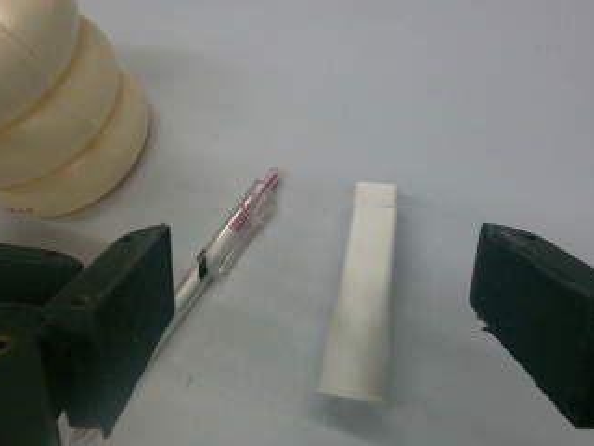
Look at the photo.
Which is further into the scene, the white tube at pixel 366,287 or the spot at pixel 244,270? the spot at pixel 244,270
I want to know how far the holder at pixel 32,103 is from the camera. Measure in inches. roughly 6.3 in
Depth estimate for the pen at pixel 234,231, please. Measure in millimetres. roughly 190 mm
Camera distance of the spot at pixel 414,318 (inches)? roughly 6.6 in
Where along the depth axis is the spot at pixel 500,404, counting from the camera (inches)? roughly 5.9 in
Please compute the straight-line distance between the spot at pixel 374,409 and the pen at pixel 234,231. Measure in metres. roughly 0.096 m
